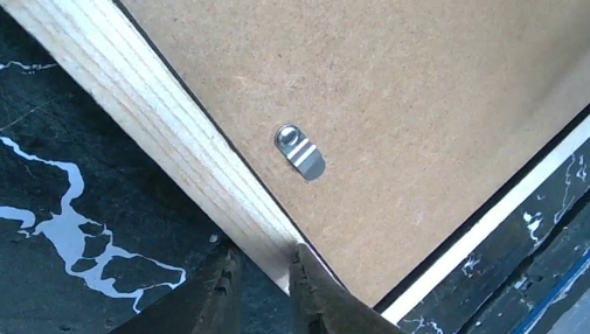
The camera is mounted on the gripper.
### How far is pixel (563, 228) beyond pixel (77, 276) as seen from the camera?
19.6cm

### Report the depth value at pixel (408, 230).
18.8cm

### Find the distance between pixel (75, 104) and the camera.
11.2cm

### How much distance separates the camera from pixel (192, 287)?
10.2cm

